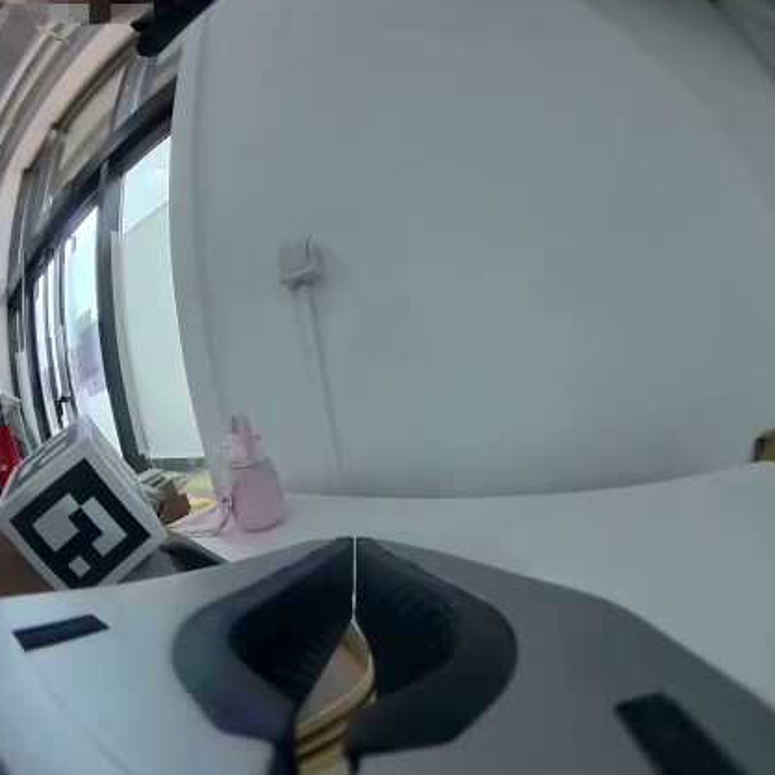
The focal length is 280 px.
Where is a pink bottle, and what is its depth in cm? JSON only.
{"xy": [256, 490], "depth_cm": 44.6}
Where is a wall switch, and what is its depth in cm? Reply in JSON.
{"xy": [297, 256], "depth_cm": 53.7}
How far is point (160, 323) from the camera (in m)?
1.106
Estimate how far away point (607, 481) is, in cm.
44.9
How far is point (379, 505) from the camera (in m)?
0.494
